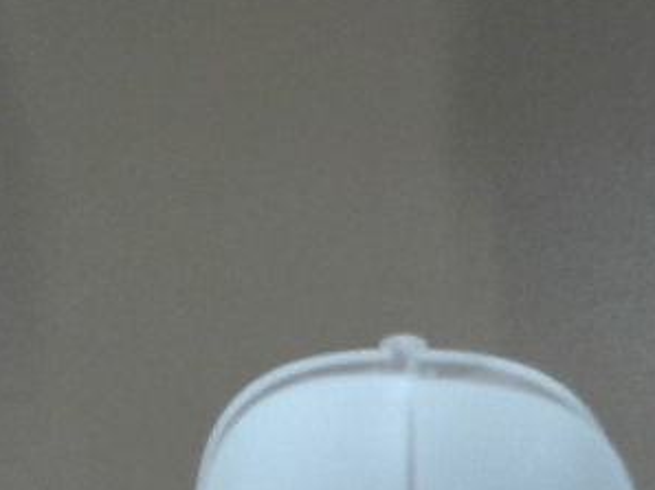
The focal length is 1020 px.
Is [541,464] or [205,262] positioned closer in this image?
[541,464]

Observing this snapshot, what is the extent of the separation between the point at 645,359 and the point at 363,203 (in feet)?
0.272

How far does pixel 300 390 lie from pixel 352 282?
0.106 metres

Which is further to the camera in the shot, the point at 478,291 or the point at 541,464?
the point at 478,291

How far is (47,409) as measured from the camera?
23.9cm

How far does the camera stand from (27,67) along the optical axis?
0.213 m

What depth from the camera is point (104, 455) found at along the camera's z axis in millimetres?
245

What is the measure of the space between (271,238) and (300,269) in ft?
0.033

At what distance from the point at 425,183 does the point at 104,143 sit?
7.2 centimetres

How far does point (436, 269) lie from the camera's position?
9.49 inches

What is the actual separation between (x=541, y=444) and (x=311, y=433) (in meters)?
0.030

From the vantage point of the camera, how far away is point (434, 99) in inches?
8.96

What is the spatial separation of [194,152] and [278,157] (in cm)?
1.9

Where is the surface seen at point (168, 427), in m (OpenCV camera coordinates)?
(-0.038, 0.043, 0.246)

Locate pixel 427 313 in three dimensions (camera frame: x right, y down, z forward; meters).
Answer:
(0.024, 0.016, 0.245)

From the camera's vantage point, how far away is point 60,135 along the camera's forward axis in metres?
0.219

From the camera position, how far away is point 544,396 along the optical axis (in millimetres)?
137

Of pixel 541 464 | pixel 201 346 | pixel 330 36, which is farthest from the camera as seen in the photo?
pixel 201 346

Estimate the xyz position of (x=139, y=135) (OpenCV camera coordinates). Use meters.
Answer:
(-0.041, -0.024, 0.222)

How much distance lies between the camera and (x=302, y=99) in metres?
0.224

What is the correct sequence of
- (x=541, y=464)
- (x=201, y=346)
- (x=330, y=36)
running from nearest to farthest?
(x=541, y=464) < (x=330, y=36) < (x=201, y=346)

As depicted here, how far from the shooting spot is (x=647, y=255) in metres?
0.246

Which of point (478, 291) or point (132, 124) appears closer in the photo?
point (132, 124)
